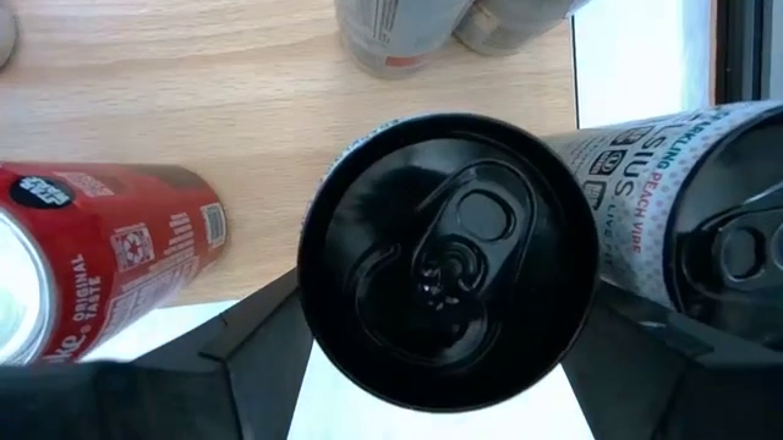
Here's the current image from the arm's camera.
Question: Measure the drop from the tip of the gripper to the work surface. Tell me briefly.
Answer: The fingertips are 11.4 cm off the work surface.

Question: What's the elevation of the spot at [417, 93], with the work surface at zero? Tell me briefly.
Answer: Measured up from the work surface, the spot at [417, 93] is at 0.0 cm.

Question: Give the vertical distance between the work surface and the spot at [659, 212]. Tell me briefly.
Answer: Measured up from the work surface, the spot at [659, 212] is at 13.8 cm.

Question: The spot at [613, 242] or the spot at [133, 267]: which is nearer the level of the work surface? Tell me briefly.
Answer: Of the spot at [613, 242] and the spot at [133, 267], the spot at [133, 267] is lower.

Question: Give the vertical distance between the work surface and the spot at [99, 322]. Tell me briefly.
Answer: The spot at [99, 322] is 10.7 cm above the work surface.

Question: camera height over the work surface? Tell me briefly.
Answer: The camera is 22.0 cm above the work surface.

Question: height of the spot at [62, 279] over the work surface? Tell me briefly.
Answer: Measured up from the work surface, the spot at [62, 279] is at 11.7 cm.

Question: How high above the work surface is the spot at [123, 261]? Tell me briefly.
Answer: The spot at [123, 261] is 9.9 cm above the work surface.

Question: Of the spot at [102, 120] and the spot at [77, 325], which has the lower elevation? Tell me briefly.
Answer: The one that's lower is the spot at [102, 120].

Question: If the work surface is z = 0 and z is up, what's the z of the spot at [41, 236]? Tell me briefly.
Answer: The spot at [41, 236] is 11.7 cm above the work surface.

